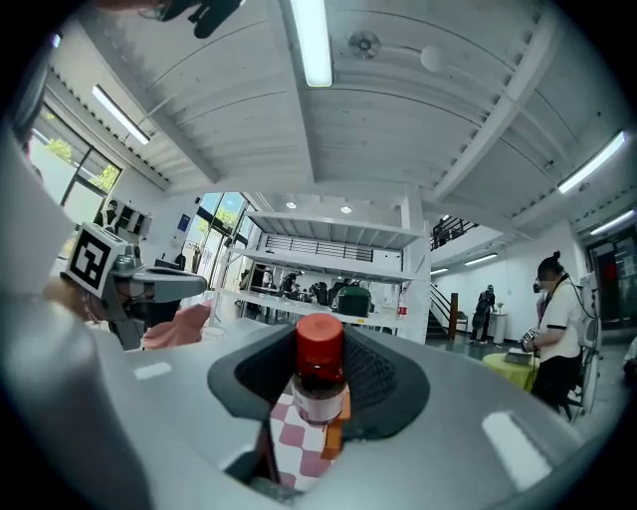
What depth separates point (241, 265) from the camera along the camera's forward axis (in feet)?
22.54

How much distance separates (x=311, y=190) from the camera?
2213 mm

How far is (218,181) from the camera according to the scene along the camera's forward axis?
7.863 ft

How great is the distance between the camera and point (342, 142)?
61.96 inches

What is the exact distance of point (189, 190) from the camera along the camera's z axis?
2.54 meters

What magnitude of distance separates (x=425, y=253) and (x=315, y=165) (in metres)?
1.79

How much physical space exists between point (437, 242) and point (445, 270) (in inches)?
43.43

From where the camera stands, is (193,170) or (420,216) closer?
(420,216)

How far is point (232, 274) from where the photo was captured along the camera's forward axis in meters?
6.49

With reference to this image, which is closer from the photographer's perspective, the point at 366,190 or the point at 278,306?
the point at 278,306

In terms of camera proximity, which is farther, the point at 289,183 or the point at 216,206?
the point at 216,206

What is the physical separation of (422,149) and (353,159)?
87.6 cm

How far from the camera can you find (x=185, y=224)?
11.671 feet

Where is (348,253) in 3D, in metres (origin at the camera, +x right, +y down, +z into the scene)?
(1.398, 0.016, 7.541)

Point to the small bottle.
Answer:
(320, 384)

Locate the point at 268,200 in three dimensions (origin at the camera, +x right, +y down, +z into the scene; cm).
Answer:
(-266.5, -263.6, 707.8)

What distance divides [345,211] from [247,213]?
596.1 cm

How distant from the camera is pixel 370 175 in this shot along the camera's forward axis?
2.02 meters
